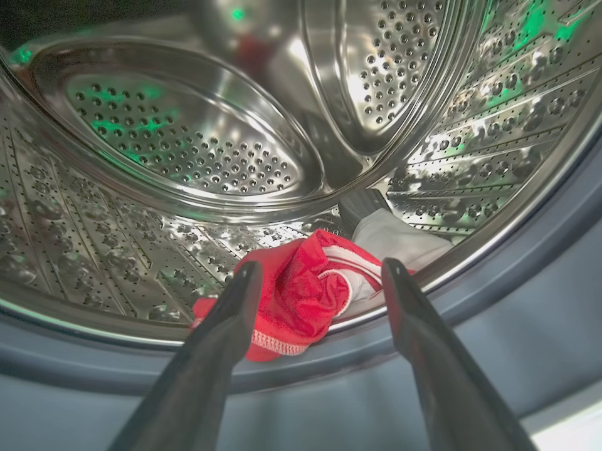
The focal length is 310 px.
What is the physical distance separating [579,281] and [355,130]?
0.996ft

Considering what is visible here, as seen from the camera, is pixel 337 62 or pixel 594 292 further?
pixel 337 62

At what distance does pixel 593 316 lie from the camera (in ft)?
0.40

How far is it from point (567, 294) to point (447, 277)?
2.22 inches

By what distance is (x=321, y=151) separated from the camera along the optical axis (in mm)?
403

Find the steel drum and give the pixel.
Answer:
(183, 144)

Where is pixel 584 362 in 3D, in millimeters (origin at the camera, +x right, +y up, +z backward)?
(121, -58, -115)

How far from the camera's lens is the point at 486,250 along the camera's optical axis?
6.46 inches

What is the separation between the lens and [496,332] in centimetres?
14.5

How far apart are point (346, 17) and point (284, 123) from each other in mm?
133

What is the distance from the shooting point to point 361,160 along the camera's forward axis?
1.309 ft

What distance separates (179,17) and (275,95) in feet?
0.40

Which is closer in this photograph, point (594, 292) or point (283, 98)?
point (594, 292)

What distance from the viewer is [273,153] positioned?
396 millimetres

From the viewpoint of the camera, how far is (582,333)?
0.12 meters

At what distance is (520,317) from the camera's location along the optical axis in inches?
5.61

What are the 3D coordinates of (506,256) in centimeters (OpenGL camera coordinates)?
(11.4, -1.7, -16.0)
